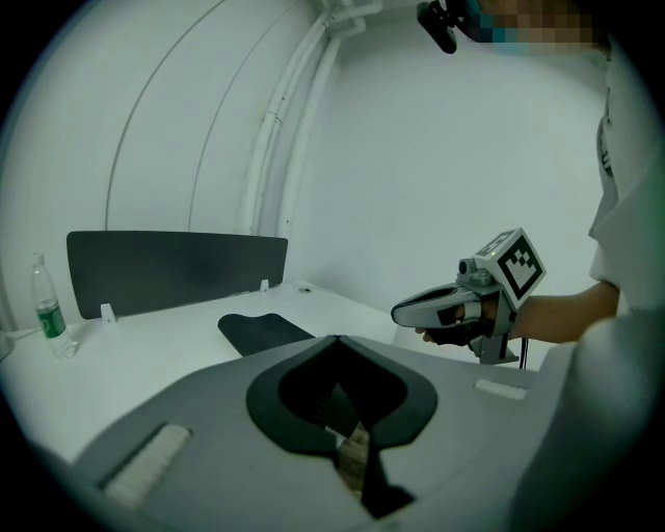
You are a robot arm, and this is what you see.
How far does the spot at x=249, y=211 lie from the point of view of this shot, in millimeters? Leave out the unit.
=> 565
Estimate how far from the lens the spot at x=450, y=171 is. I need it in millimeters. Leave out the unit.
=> 561
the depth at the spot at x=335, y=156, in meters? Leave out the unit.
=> 0.810
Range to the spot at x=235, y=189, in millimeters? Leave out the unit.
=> 564
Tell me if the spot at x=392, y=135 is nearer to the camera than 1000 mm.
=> yep
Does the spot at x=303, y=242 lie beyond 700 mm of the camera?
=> yep
